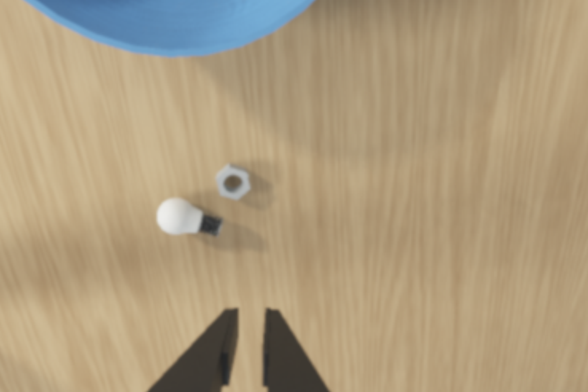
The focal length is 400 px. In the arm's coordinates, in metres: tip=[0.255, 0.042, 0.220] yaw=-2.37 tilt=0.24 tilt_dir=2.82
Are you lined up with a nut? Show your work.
Nut: pixel (229, 190)
Where the gripper would land: (242, 203)
Gap right in the image ≈ -0.009 m
Gap up in the image ≈ 0.012 m
Image right, in the arm's axes = (cos(yaw), sin(yaw)) = (cos(-2.37), sin(-2.37)) = (-0.717, -0.697)
Image up, in the arm's axes = (-sin(yaw), cos(yaw)) = (0.697, -0.717)
Move = gap right × image right + gap up × image up = -0.009 × (-0.717, -0.697) + 0.012 × (0.697, -0.717) = (0.015, -0.002) m
Goal = tip + move = (0.255, 0.042) + (0.015, -0.002) = (0.270, 0.040) m
Length of the move = √(0.015² + (-0.002)²) = 0.015 m
Lined up (within 0.02 m)? 0.015 < 0.02, so yes
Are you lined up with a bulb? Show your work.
Bulb: pixel (187, 218)
Where the gripper would land: (242, 203)
Gap right in the image ≈ -0.035 m
Gap up in the image ≈ -0.001 m
Image right, in the arm's axes = (cos(yaw), sin(yaw)) = (cos(-2.37), sin(-2.37)) = (-0.717, -0.697)
Image up, in the arm's axes = (-sin(yaw), cos(yaw)) = (0.697, -0.717)
Move = gap right × image right + gap up × image up = -0.035 × (-0.717, -0.697) + (-0.001) × (0.697, -0.717) = (0.024, 0.025) m
Goal = tip + move = (0.255, 0.042) + (0.024, 0.025) = (0.279, 0.067) m
Length of the move = √(0.024² + 0.025²) = 0.035 m
Lined up (within 0.02 m)? 0.035 ≥ 0.02, so no
